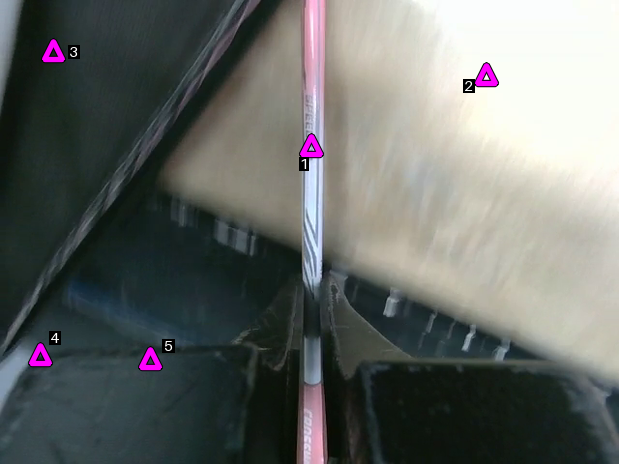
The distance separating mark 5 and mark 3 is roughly 15.3 cm.
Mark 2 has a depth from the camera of 11.8 cm.
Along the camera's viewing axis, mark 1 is 12.3 cm out.
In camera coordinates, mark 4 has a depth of 19.5 cm.
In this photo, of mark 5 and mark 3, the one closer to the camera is mark 5.
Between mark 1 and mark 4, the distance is 18.3 cm.
